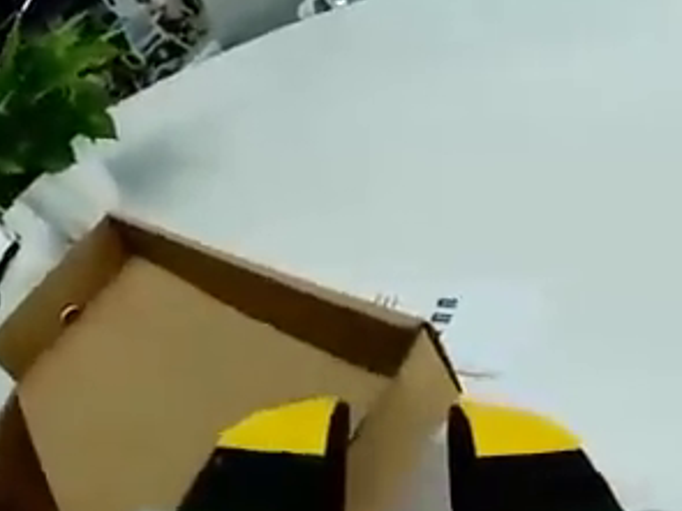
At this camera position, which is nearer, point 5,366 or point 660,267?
point 660,267

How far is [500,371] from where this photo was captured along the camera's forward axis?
0.24 m

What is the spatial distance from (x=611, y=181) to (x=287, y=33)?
787 mm

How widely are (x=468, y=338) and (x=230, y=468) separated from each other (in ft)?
0.65

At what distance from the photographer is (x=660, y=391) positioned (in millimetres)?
182

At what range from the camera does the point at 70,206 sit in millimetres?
664

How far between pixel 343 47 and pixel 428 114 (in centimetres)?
30.9

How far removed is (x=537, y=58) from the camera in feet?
1.30

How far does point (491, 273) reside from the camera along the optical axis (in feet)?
0.92

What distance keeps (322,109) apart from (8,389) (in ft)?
1.89

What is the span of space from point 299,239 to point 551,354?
23.8 cm

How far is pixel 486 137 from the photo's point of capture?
0.36m

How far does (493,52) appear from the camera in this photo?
1.455ft

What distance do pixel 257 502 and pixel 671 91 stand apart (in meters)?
0.36

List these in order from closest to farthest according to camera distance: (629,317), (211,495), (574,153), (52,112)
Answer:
1. (211,495)
2. (629,317)
3. (574,153)
4. (52,112)

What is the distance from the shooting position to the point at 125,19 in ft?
13.59

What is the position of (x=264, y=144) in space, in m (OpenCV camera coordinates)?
(-0.094, -0.133, 0.577)

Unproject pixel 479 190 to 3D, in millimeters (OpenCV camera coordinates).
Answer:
(98, -45, 331)

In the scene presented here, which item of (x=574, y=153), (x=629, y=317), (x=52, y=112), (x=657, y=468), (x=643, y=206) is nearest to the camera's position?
(x=657, y=468)

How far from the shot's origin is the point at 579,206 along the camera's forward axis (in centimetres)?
27.3

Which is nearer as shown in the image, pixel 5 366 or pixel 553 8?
pixel 5 366

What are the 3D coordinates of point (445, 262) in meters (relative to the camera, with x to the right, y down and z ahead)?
(0.066, 0.005, 0.308)

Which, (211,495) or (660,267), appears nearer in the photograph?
(211,495)
